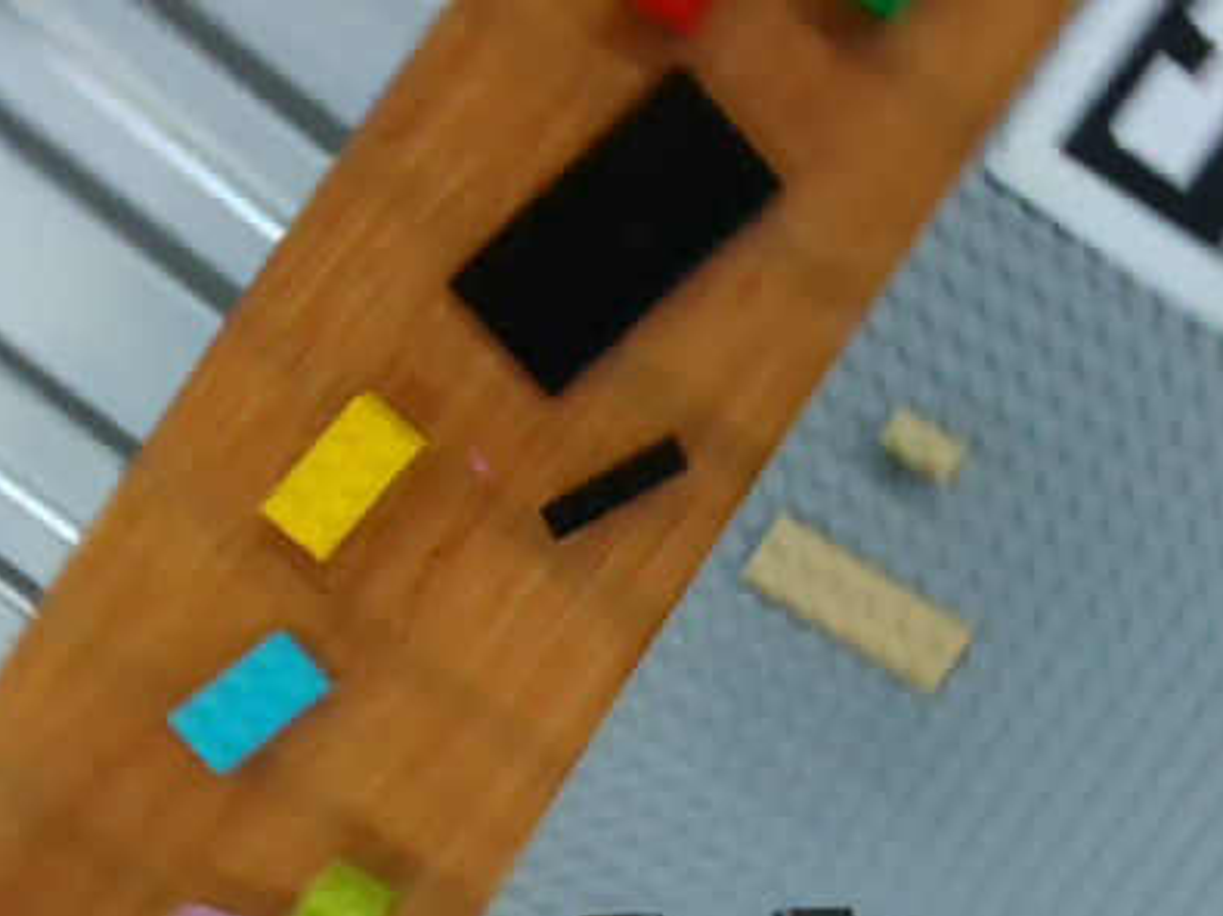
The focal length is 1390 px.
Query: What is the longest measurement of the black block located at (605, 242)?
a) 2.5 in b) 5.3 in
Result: a) 2.5 in
